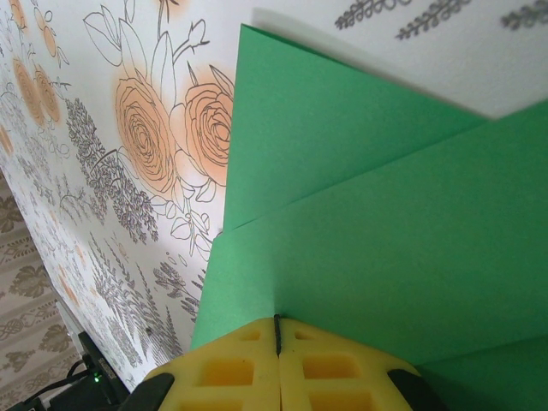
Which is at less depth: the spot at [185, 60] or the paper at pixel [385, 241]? the paper at pixel [385, 241]
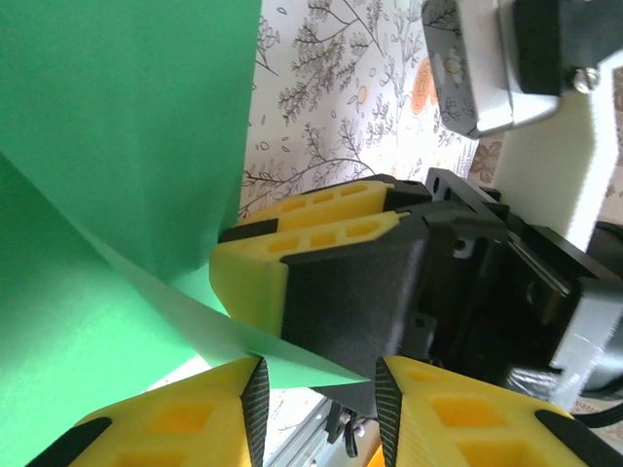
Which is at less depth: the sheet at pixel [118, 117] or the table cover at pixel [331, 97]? the sheet
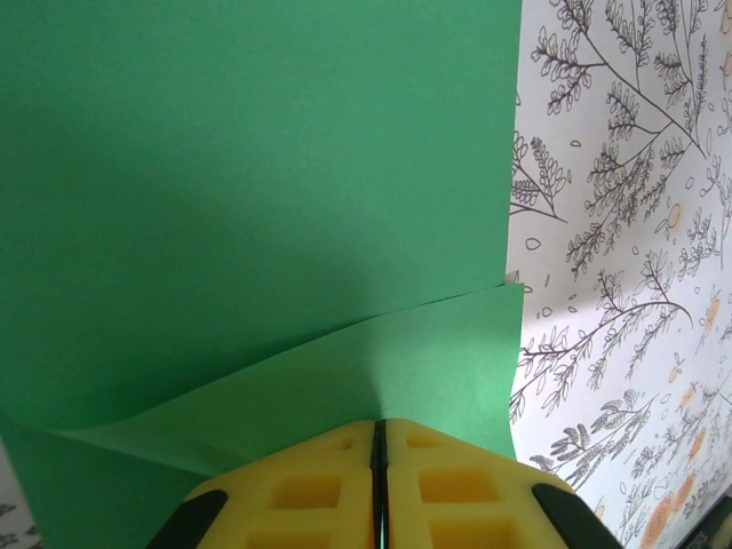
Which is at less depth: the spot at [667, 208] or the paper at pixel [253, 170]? the paper at pixel [253, 170]
